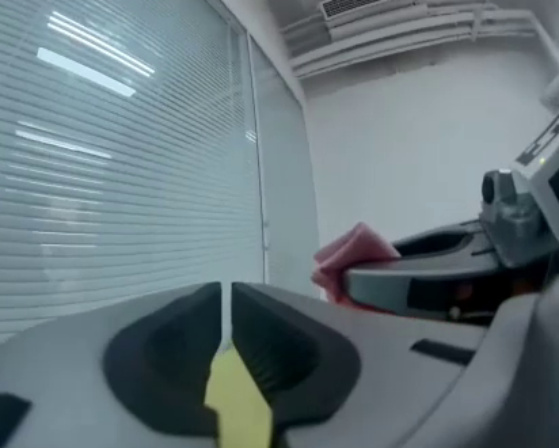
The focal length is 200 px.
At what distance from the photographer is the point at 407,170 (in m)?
1.72

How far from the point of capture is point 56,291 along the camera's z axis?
225 millimetres

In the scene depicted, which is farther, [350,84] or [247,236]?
[350,84]

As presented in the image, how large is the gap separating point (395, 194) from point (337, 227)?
1.902ft

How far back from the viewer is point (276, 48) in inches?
52.63

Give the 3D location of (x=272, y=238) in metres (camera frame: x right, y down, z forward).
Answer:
(-0.035, 0.069, 1.004)

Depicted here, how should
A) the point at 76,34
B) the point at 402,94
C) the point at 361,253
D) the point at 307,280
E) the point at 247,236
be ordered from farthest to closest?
1. the point at 402,94
2. the point at 307,280
3. the point at 247,236
4. the point at 76,34
5. the point at 361,253

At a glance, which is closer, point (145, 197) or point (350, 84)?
point (145, 197)

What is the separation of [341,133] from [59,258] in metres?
2.15

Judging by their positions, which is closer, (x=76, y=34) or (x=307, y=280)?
(x=76, y=34)

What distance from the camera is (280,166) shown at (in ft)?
3.85

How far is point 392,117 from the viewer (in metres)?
1.76

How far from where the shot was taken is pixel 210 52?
0.63 m

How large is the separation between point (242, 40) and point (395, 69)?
5.754ft

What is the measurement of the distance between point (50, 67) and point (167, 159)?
35.4 cm

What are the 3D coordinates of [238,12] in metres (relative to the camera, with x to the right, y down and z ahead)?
(-0.162, -1.218, 0.795)

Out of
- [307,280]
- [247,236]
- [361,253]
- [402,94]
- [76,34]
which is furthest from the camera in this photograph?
[402,94]

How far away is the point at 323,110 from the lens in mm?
1943

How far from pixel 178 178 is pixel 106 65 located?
0.35 metres

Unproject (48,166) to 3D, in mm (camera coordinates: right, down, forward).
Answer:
(-393, -82, 200)

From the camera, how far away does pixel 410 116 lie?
1707 millimetres

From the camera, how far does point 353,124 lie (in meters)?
1.86

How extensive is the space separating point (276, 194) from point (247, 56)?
81.9 cm
